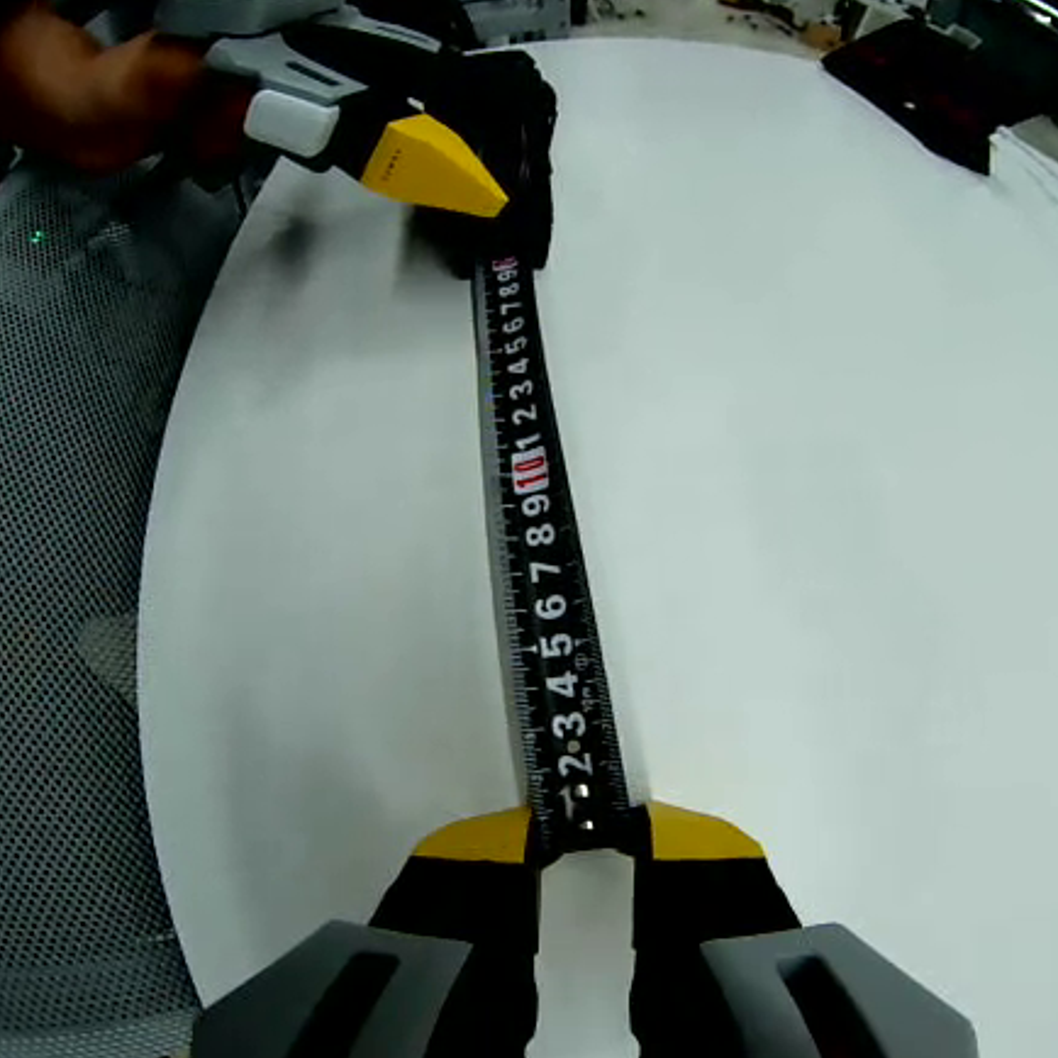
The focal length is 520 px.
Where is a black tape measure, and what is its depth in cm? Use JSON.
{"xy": [559, 686], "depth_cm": 11.3}
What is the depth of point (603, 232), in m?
0.196
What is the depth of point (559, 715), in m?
0.111
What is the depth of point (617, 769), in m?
0.108
